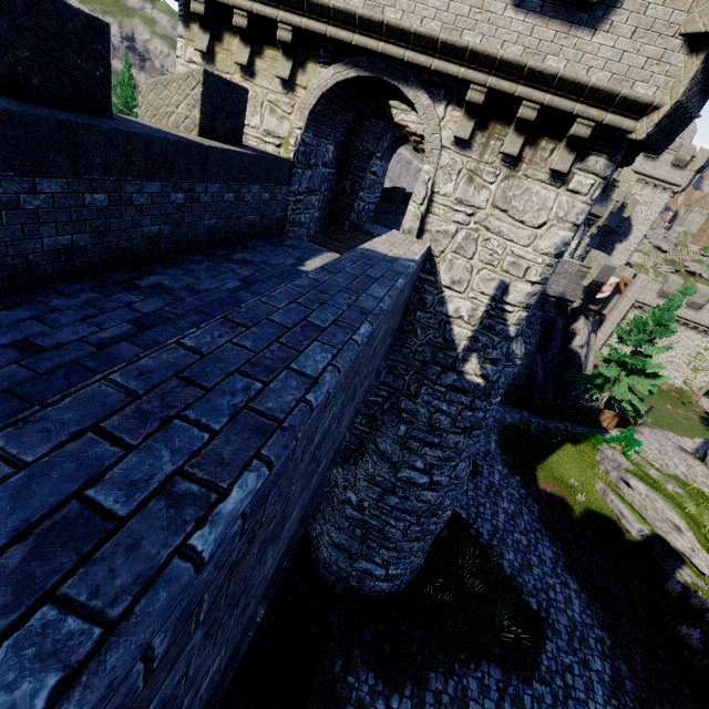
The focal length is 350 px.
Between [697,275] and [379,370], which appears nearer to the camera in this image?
[379,370]

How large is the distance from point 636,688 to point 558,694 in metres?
3.25

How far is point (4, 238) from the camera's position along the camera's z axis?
11.3 ft

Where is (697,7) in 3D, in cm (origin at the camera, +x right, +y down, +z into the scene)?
(513, -519, 530)

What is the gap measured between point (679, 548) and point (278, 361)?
22.8m

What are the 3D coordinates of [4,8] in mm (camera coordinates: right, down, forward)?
(-3218, -3187, 3264)

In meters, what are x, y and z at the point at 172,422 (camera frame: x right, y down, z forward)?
(-0.80, 0.30, 1.55)

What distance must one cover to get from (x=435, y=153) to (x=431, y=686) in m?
14.1

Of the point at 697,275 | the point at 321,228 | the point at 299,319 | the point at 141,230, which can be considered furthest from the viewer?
the point at 697,275

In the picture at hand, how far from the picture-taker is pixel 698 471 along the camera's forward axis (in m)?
21.6

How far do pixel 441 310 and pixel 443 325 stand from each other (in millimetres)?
376

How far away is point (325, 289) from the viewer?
352cm

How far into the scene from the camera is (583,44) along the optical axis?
584cm

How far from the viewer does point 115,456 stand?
4.37 feet

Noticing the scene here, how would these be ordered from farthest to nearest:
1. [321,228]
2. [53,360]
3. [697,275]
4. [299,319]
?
[697,275] > [321,228] > [53,360] > [299,319]

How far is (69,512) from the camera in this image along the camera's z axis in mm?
1123

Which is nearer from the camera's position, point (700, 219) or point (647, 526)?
point (647, 526)

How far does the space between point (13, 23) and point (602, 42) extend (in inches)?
311

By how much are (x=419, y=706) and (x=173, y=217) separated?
13.4 meters

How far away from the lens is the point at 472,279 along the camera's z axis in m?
8.24

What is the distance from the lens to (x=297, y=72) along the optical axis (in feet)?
24.8

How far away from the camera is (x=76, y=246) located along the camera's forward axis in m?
4.14

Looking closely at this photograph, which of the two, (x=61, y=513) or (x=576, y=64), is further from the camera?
(x=576, y=64)
